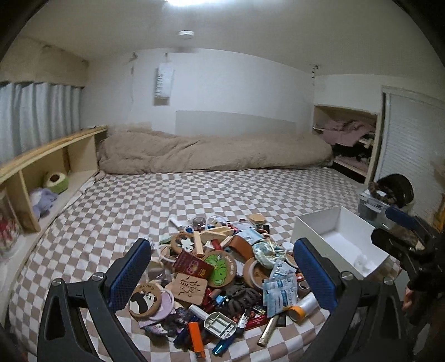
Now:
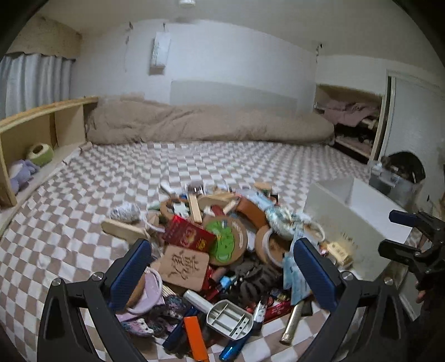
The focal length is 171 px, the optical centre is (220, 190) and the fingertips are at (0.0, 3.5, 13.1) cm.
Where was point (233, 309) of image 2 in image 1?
[223, 318]
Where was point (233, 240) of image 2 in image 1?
[226, 269]
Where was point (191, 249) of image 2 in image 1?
[194, 276]
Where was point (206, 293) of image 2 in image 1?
[205, 306]
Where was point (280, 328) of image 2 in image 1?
[258, 334]
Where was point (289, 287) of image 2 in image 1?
[266, 304]
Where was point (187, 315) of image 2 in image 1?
[191, 321]
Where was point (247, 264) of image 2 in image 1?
[235, 287]
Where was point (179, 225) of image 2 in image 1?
[186, 257]
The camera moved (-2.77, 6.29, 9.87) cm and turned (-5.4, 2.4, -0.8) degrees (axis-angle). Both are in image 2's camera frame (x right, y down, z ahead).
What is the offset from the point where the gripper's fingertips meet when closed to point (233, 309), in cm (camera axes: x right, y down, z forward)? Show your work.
In image 1: (223, 318)
Lens distortion: too large to triangulate
Estimated depth: about 19.8 cm
Right of the camera: about 1.9 cm
Down from the camera: about 16.6 cm
Offset = (right, down, depth) - fingertips = (1.9, 16.6, 19.8) - (0.0, 3.5, 13.1) = (1.9, 13.1, 6.7) cm
Is that point where the fingertips would close? no
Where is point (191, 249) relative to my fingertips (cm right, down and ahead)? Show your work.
In image 1: (194, 276)
Lens distortion: too large to triangulate
Estimated depth: about 27.3 cm
Right of the camera: about -4.8 cm
Down from the camera: about 9.9 cm
Offset = (right, down, depth) - fingertips = (-4.8, 9.9, 27.3) - (0.0, 3.5, 13.1) = (-4.8, 6.4, 14.2) cm
Is that point where the fingertips would close? no
